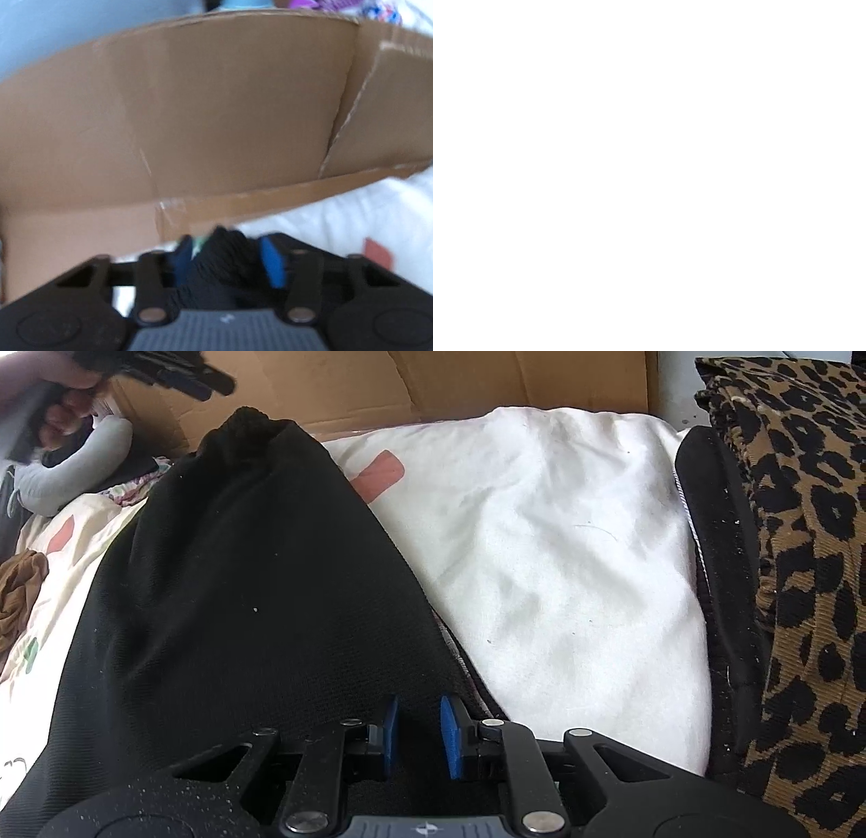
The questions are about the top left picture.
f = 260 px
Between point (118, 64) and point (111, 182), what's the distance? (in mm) ~170 millimeters
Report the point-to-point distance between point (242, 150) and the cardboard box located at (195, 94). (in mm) ~92 millimeters
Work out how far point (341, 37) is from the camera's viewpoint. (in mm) ~173 millimeters
